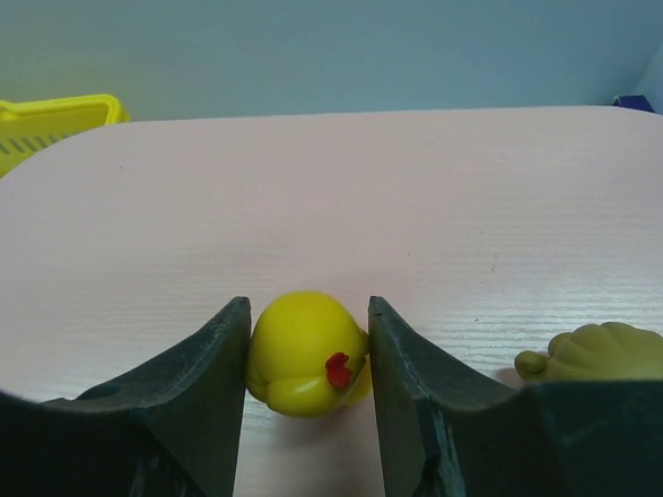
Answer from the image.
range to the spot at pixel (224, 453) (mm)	100
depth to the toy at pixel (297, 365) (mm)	116
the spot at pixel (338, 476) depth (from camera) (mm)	152
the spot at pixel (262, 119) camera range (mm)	232
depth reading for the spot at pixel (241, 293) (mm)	189
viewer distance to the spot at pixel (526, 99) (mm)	620
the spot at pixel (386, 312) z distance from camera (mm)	125
